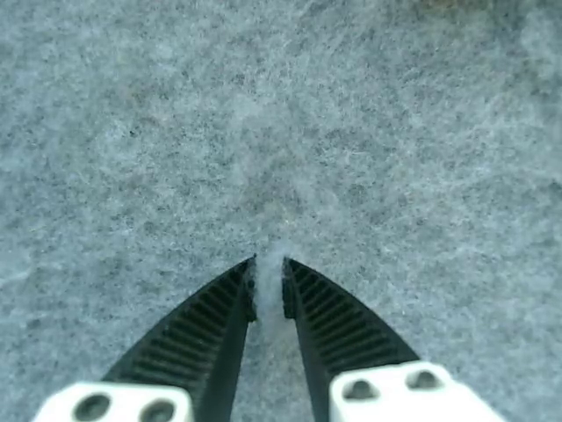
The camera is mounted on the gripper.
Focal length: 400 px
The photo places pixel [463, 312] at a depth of 13.0cm.
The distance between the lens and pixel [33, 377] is 14.2cm.
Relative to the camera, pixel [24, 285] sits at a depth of 14.4cm.
